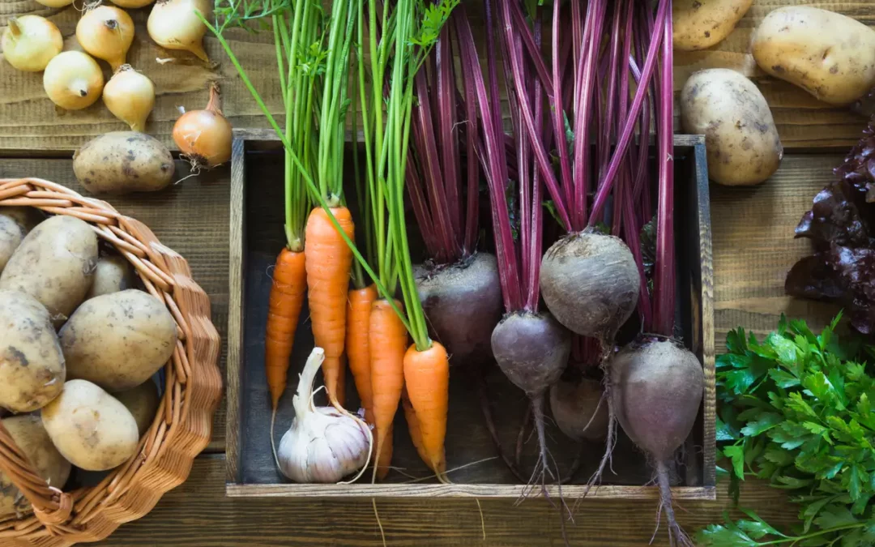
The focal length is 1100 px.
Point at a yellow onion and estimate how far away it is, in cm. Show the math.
Position in the image: (205, 134)
Opposite edges: (200, 167), (214, 83)
Span in the image = √((214 - 200)² + (167 - 83)²) = 85 px
Real span ≈ 7.3 cm
Distance from the camera = focal length · real span / span in the image = 1100 · 7.3 / 85 = 94.5 cm
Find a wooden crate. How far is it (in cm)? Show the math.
Position in the image: (463, 399)
Opposite edges: (229, 339), (712, 389)
Span in the image = √((712 - 229)² + (389 - 339)²) = 486 px
Real span ≈ 40.8 cm
Distance from the camera = focal length · real span / span in the image = 1100 · 40.8 / 486 = 92.3 cm
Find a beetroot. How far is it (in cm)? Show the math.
Position in the image: (657, 405)
Opposite edges: (650, 339), (673, 544)
Span in the image = √((673 - 650)² + (544 - 339)²) = 206 px
Real span ≈ 15.6 cm
Distance from the camera = focal length · real span / span in the image = 1100 · 15.6 / 206 = 83.3 cm
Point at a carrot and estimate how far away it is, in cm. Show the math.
Position in the image: (328, 291)
Opposite edges: (321, 208), (335, 404)
Span in the image = √((335 - 321)² + (404 - 208)²) = 196 px
Real span ≈ 16.0 cm
Distance from the camera = focal length · real span / span in the image = 1100 · 16.0 / 196 = 89.8 cm
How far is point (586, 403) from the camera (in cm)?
88.5
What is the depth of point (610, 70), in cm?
88.2
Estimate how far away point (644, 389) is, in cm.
82.9
